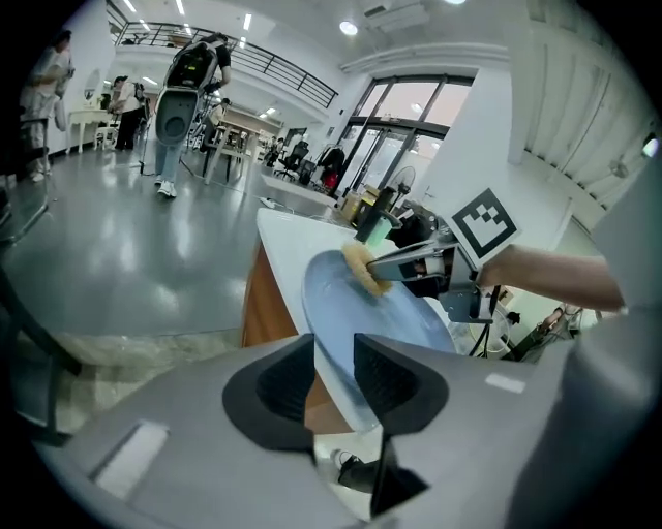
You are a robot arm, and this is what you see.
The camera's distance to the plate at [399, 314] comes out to 0.2 metres.
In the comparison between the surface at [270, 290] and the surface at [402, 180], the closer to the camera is the surface at [270, 290].
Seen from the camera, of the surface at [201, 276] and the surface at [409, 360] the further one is the surface at [201, 276].
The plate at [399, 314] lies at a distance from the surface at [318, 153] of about 5.3 metres.
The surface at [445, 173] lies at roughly 2.0 metres from the camera.
